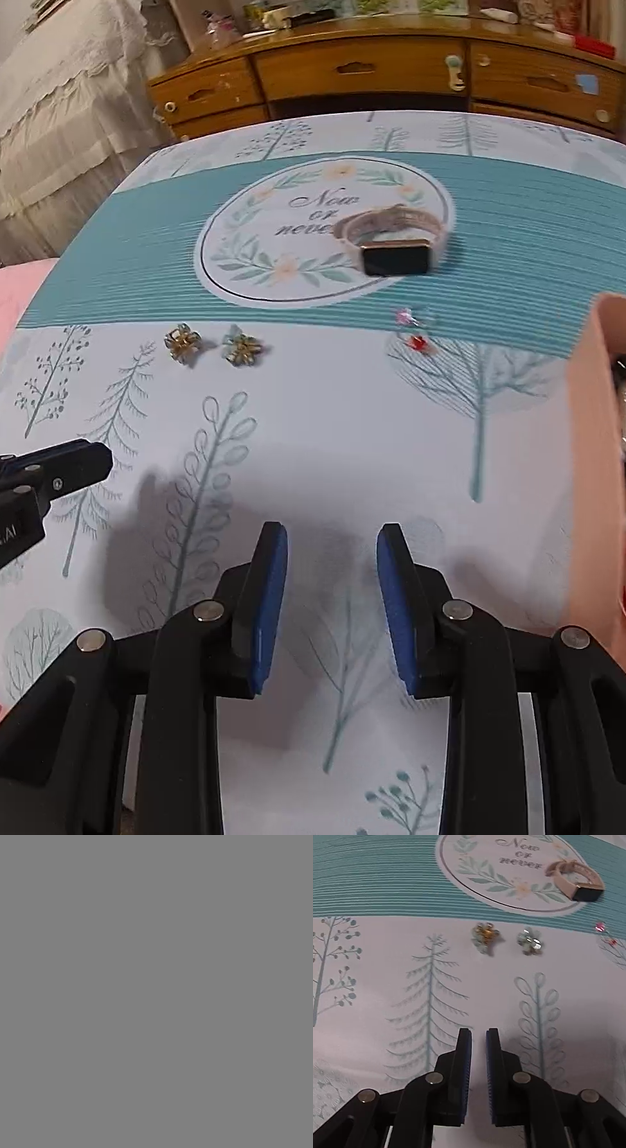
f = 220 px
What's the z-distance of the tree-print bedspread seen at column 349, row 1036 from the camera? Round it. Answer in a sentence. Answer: The tree-print bedspread seen at column 349, row 1036 sits about 15 cm away.
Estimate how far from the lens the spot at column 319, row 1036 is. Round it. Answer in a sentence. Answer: It's about 15 cm away.
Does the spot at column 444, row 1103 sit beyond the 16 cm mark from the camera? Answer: no
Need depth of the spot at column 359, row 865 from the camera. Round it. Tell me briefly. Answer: 21 cm, roughly.
